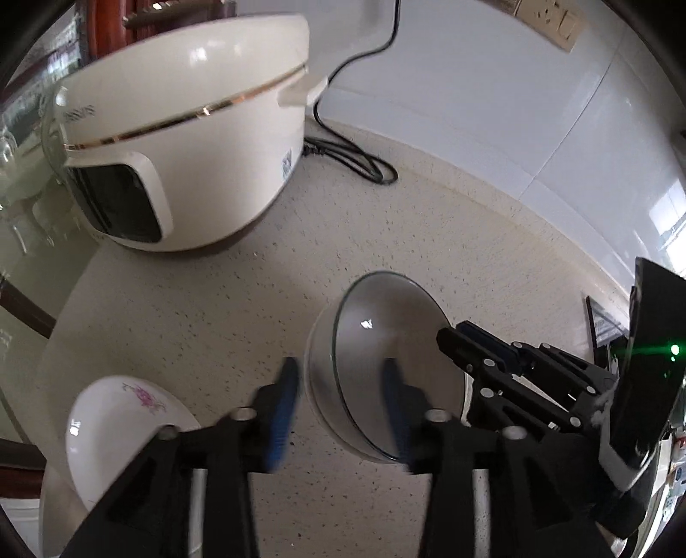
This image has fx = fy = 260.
Q: Tell me the distance from the viewpoint to the spot at pixel column 334, row 288. A rough figure will do.
A: 29 cm
Q: The spot at pixel column 479, row 176 is how far from the camera? A rough figure will do.
A: 39 cm
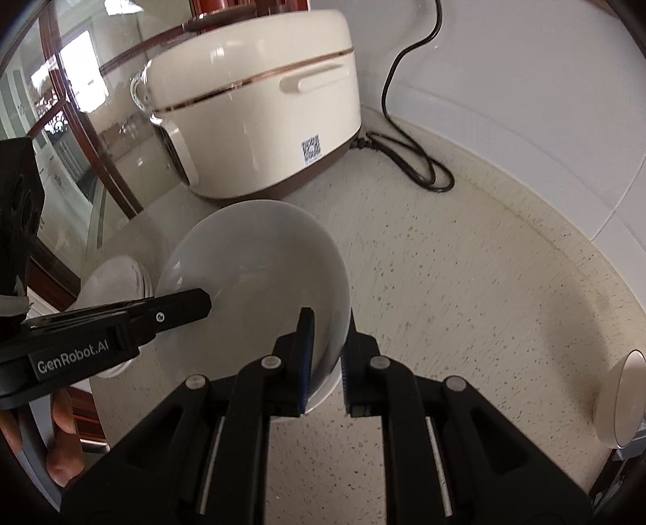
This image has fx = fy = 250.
Q: Tell me the distance from the viewpoint to the spot at pixel column 254, row 152. A rough figure will do.
A: 23 cm
Q: The spot at pixel column 499, row 185 is how far from the camera? A rough figure will do.
A: 26 cm
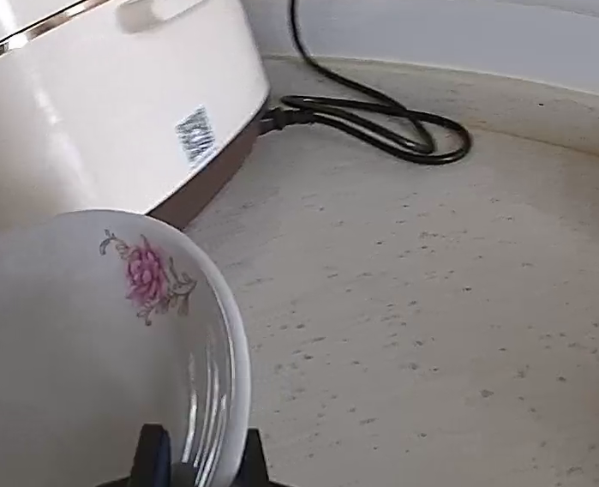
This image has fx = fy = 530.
Q: Tell me the distance from the viewpoint to the spot at pixel column 510, row 278. A rough figure will do.
A: 25 cm
Q: The spot at pixel column 180, row 182 is how far from the camera? A rough figure will do.
A: 29 cm
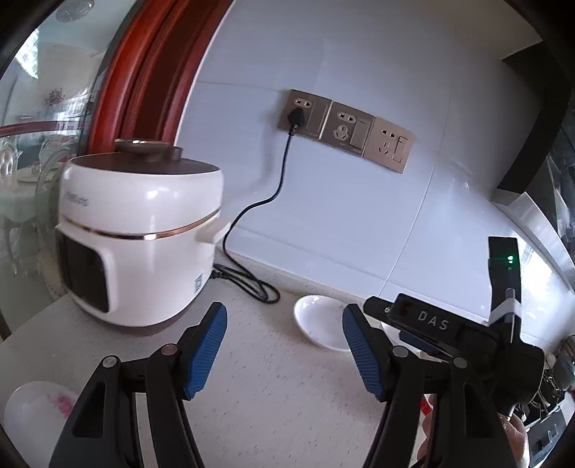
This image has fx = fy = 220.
Q: Tell me the distance from the viewpoint to the spot at pixel column 347, row 135. A rough figure will do.
A: 36 cm
Q: The spot at pixel column 314, row 285 is how far from the camera? A rough figure will do.
A: 45 cm
